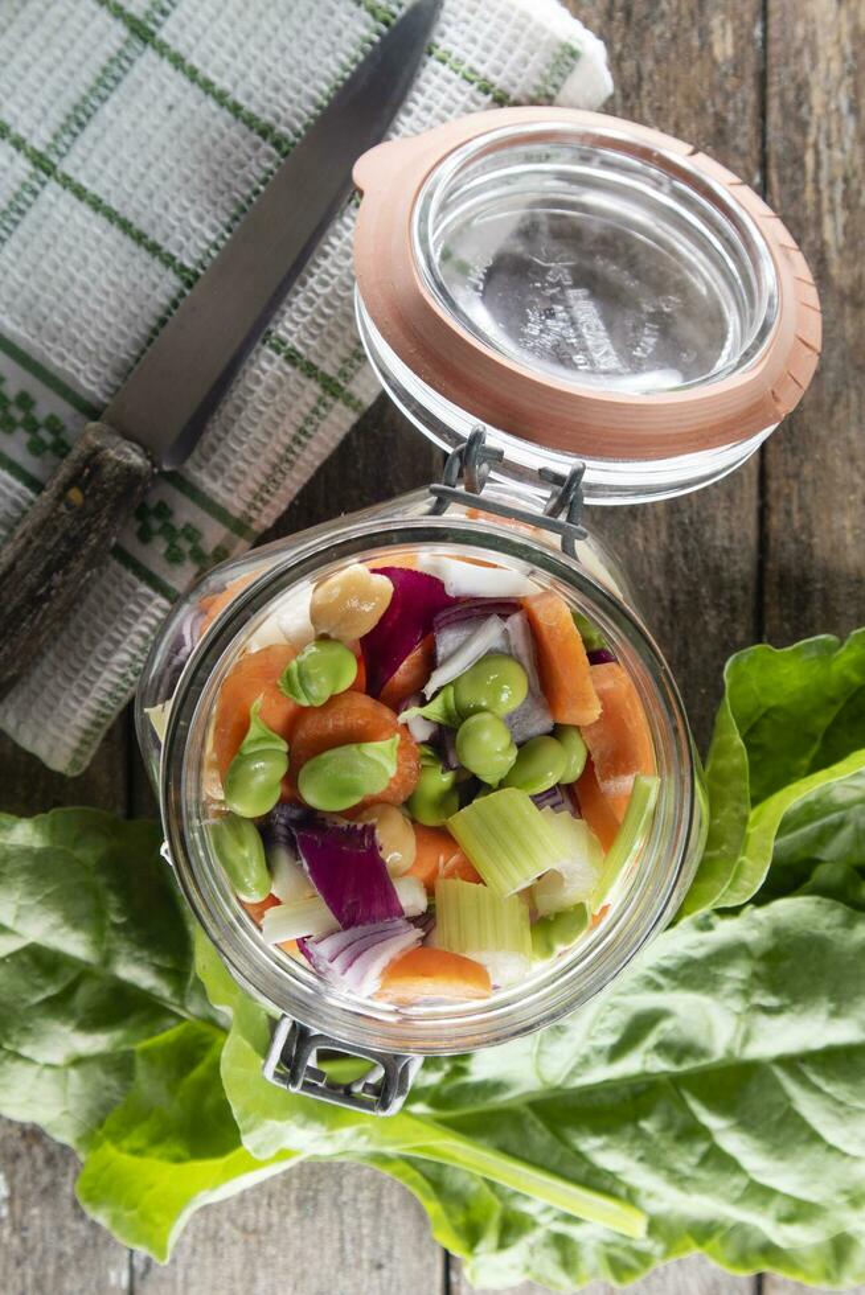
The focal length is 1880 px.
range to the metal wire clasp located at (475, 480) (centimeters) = 37
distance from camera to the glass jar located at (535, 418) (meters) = 0.37
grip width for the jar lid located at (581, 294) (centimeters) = 10
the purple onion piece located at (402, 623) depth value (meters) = 0.37
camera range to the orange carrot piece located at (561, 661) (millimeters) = 367
